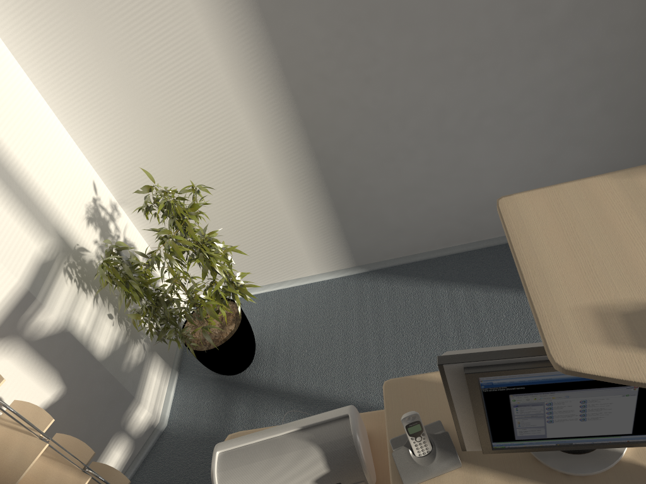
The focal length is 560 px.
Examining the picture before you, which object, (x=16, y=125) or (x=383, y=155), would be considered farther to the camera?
(x=383, y=155)

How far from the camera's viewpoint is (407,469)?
1.36 meters

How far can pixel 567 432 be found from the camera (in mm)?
1207

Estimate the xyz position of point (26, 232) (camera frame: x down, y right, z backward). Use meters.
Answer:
(-0.04, -1.16, -2.19)

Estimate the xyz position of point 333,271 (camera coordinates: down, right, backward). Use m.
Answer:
(0.17, 0.06, -3.20)

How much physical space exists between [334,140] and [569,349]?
1.89 m

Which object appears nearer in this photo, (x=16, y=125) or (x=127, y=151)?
(x=16, y=125)

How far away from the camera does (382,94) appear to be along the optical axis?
244 cm

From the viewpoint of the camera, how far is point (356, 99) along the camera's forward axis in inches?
96.8

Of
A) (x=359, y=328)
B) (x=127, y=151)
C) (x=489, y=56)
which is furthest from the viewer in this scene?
(x=359, y=328)

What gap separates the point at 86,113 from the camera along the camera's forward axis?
2.51 meters

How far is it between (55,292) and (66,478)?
0.72m

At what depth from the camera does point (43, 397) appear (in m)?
2.24

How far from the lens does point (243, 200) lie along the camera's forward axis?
9.36ft

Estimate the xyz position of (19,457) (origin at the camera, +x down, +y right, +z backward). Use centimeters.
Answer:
(69, -98, -180)

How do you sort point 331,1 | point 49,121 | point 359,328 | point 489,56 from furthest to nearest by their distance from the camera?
point 359,328 → point 49,121 → point 489,56 → point 331,1

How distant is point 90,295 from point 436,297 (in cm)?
167

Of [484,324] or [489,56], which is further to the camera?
[484,324]

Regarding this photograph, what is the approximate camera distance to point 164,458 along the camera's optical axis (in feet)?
8.80

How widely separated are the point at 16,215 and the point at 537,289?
6.46 feet

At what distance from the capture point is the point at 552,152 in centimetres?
264

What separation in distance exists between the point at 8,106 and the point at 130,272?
0.82 metres

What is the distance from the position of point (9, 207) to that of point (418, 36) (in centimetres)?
173
